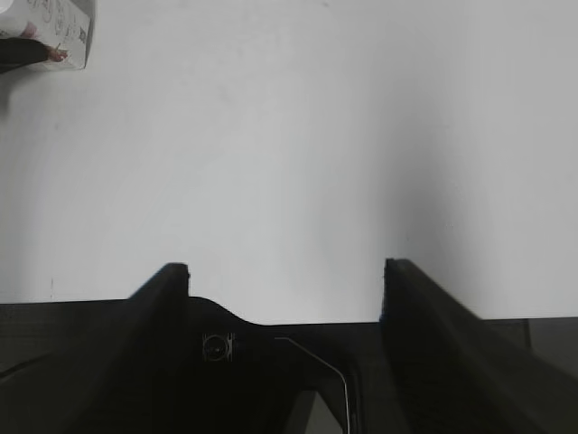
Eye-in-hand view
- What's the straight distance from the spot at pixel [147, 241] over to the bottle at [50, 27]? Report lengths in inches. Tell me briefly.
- Somewhere around 7.4 inches.
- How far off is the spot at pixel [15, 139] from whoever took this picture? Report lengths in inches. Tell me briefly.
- Approximately 16.2 inches.
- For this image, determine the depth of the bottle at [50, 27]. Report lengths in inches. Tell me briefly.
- Roughly 14.1 inches from the viewpoint.
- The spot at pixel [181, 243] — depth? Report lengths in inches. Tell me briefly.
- Depth: 14.5 inches.
